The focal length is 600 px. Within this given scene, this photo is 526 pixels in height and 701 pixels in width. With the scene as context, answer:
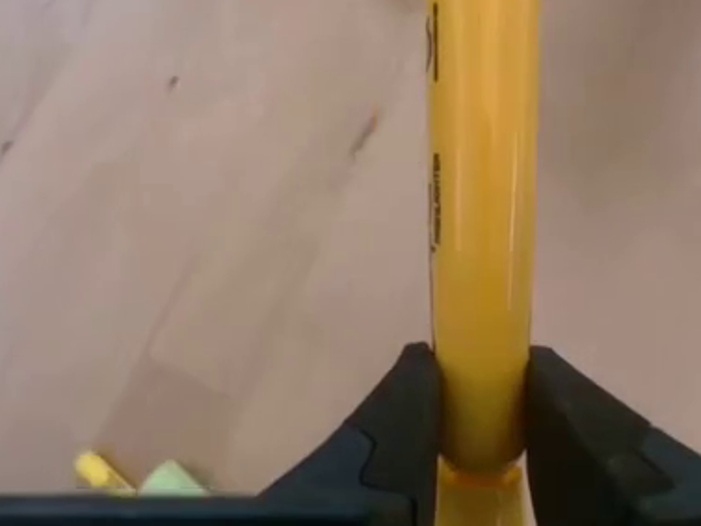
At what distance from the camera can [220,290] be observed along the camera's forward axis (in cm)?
25.0

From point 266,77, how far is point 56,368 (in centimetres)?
14.8

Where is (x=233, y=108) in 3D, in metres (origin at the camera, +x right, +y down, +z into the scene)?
(-0.050, -0.066, 0.272)

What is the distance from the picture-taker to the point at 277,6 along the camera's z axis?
285 millimetres

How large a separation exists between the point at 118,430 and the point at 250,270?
0.256ft

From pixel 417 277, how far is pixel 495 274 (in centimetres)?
15.7

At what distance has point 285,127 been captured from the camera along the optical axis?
0.882 ft

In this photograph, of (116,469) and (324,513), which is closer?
(324,513)

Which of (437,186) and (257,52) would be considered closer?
(437,186)

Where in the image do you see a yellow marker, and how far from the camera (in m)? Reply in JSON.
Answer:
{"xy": [484, 177], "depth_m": 0.092}

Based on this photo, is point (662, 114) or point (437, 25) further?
point (662, 114)

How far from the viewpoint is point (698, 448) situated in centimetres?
22.6

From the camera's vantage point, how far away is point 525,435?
95 mm

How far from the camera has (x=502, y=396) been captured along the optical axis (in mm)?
92

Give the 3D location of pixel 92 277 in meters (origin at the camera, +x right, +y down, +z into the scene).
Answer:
(-0.101, 0.006, 0.251)

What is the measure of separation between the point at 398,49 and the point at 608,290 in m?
0.142

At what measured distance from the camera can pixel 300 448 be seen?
0.233m

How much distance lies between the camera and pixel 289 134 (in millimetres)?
268
